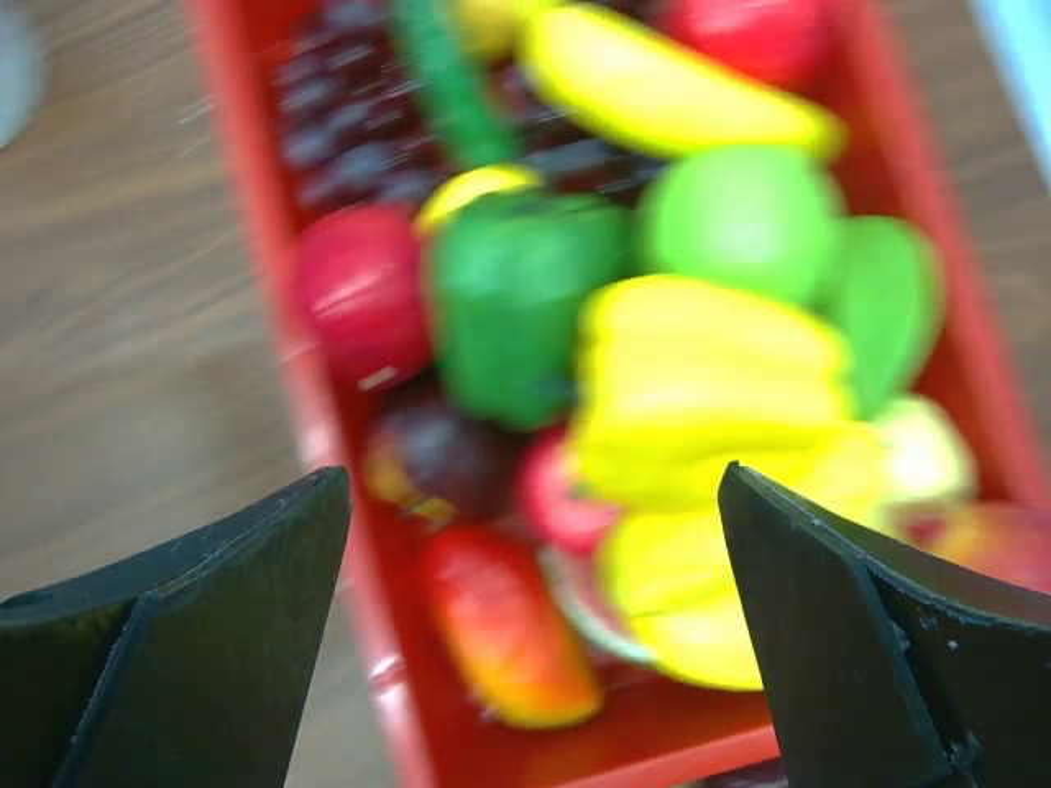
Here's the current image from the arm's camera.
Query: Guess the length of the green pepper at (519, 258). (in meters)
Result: Approx. 0.092 m
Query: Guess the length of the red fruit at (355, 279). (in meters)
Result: Approx. 0.072 m
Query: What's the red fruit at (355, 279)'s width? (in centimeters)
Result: Approx. 4.6 cm
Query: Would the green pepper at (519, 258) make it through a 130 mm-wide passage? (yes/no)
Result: Yes
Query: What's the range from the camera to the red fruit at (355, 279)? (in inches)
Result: Approx. 9.7 in
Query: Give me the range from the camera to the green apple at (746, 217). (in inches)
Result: Approx. 9.2 in
